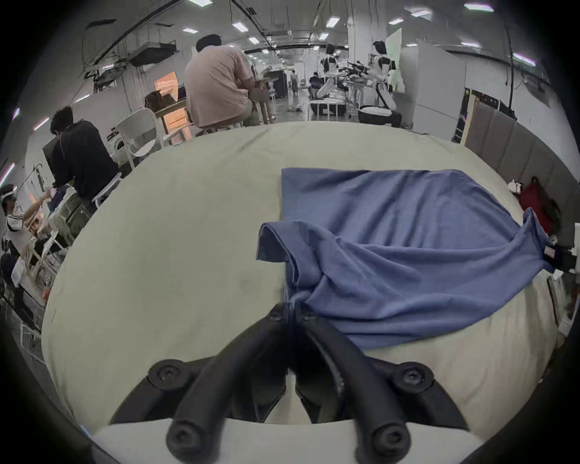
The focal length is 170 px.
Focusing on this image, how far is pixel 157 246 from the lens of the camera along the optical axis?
0.794 ft

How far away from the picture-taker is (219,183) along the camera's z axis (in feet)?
1.16

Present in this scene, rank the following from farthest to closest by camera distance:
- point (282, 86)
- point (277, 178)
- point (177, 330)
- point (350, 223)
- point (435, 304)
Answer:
point (282, 86), point (277, 178), point (350, 223), point (177, 330), point (435, 304)

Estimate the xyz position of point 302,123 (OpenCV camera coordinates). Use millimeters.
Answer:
(55, -484, 667)

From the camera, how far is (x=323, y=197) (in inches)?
10.63

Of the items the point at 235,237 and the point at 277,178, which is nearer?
the point at 235,237

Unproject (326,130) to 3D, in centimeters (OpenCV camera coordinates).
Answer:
(14.0, -39.3, 58.1)

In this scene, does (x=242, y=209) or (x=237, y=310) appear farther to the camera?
(x=242, y=209)

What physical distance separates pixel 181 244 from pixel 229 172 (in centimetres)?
21.9

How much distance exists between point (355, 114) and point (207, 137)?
130.00 inches

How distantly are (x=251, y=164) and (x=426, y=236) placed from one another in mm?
398

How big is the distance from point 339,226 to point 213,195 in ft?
0.83

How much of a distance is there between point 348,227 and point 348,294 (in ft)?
0.33

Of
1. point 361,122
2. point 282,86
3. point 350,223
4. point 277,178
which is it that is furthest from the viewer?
point 282,86

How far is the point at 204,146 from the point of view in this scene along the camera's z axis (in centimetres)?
58.6

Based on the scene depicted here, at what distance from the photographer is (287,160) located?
403 mm

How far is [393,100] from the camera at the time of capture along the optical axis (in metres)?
1.88

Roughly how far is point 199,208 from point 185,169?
0.26 metres

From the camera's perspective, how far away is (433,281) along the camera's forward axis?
0.15m

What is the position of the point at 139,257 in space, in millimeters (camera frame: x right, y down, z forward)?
(-270, 45, 228)

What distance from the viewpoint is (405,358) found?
0.383 ft

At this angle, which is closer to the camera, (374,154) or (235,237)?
(235,237)

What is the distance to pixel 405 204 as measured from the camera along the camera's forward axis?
23.8cm
